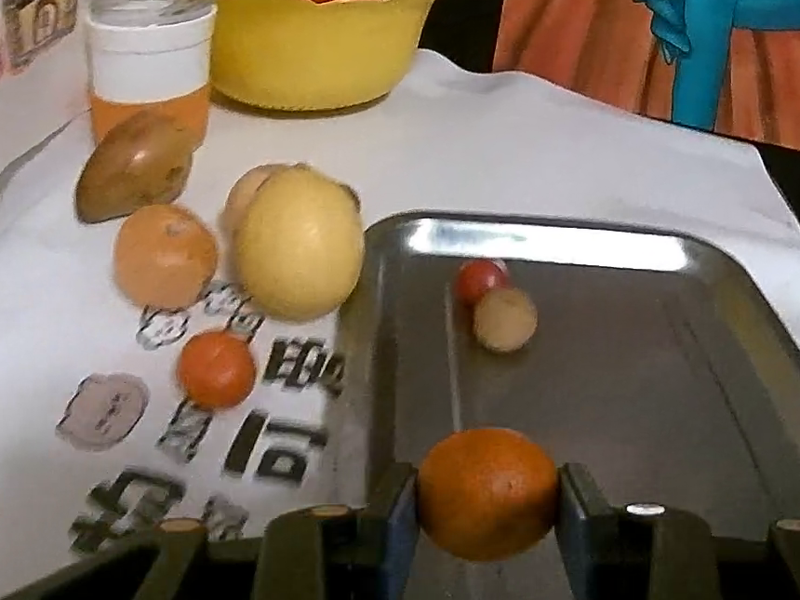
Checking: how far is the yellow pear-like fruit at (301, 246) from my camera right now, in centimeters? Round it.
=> 27 centimeters
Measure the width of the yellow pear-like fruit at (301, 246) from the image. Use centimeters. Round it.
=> 5 centimeters
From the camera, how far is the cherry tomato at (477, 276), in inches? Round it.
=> 12 inches
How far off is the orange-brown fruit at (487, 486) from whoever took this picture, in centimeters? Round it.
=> 14 centimeters
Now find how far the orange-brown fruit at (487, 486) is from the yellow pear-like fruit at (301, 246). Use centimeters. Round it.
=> 16 centimeters
